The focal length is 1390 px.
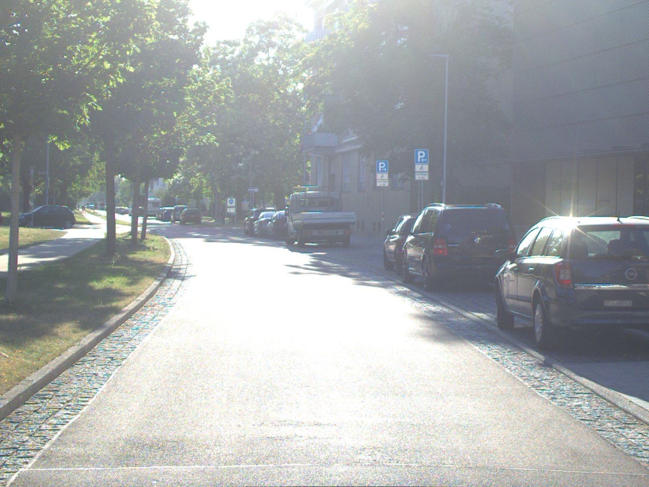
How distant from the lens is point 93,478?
8.15 m

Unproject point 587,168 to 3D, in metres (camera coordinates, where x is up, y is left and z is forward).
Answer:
(2.61, -9.21, 48.64)

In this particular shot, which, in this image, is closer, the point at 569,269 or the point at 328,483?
the point at 328,483

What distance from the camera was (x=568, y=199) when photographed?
165 feet

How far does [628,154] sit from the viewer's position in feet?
141

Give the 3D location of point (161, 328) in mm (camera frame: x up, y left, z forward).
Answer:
(-1071, 2081, 17790)

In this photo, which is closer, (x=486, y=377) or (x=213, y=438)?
(x=213, y=438)

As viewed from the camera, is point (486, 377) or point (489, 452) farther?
point (486, 377)

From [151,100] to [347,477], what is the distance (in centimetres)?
2556

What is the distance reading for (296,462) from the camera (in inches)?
336

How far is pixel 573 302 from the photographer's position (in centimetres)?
1487

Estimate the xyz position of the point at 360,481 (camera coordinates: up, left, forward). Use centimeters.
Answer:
(-134, -21, 790)

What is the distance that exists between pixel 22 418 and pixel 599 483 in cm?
455

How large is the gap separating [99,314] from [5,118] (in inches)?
122

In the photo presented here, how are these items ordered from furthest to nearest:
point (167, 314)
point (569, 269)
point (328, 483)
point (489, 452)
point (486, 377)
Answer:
point (167, 314), point (569, 269), point (486, 377), point (489, 452), point (328, 483)

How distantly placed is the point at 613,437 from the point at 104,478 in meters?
3.92

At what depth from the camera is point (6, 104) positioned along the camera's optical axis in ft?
62.6

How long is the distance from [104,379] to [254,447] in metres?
3.95

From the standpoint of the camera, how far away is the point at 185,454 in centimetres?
892

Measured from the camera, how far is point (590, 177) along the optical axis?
1902 inches

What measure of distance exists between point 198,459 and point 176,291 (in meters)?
16.1

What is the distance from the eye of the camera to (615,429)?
10585 mm

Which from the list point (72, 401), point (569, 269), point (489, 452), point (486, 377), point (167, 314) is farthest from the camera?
point (167, 314)
